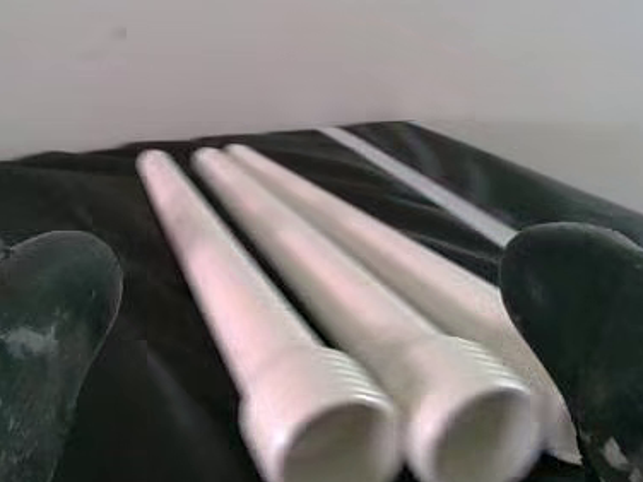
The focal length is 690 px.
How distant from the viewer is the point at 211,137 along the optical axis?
670 millimetres

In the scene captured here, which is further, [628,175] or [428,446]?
[628,175]

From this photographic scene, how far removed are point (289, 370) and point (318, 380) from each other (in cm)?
1.3

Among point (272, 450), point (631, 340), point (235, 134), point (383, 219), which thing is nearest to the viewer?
point (631, 340)

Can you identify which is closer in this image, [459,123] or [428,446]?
[428,446]

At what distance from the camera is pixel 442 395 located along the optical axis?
0.248 m

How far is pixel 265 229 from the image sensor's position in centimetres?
40.6

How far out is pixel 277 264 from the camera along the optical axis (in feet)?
1.235

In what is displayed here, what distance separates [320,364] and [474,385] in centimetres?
5.3

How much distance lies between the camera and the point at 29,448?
2.72 inches

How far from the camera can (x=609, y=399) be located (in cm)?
8.1

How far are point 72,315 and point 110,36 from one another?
58.6 centimetres

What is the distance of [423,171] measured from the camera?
0.563 meters

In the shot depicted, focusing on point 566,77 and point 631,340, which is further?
point 566,77

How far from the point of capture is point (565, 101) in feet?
2.615

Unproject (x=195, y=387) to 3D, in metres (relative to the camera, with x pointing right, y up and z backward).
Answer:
(-0.054, -0.062, -0.294)

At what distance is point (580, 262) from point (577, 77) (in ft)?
2.529

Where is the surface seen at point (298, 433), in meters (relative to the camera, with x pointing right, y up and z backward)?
(-0.008, -0.061, -0.226)

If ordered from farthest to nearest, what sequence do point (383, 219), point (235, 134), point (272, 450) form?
1. point (235, 134)
2. point (383, 219)
3. point (272, 450)

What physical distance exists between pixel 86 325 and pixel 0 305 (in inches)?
0.61

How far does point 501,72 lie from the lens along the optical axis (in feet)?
2.508

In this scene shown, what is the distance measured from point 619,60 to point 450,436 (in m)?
0.683

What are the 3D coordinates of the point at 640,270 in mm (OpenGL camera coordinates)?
(35, -3, -81)
